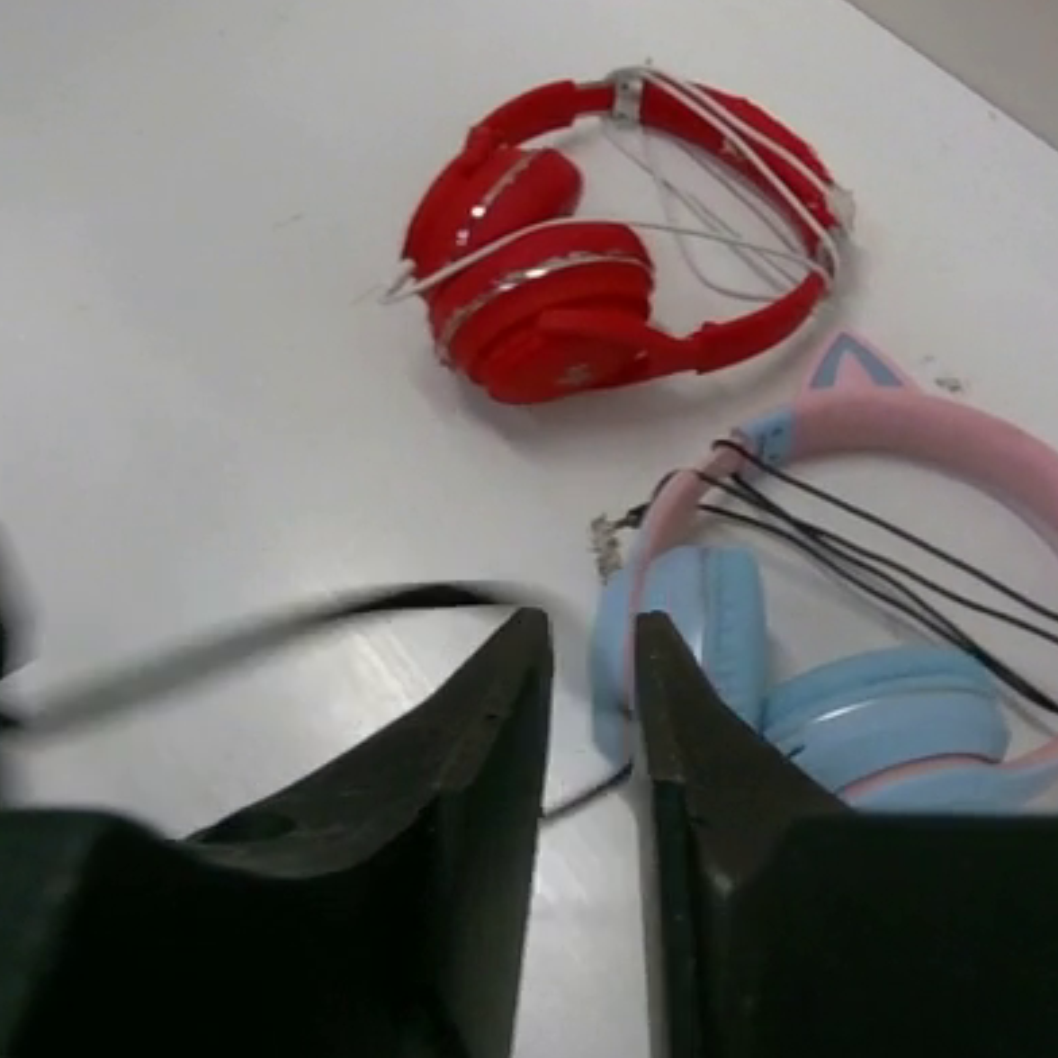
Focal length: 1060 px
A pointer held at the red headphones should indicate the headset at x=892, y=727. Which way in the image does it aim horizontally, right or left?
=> right
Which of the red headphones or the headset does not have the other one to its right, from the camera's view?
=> the headset
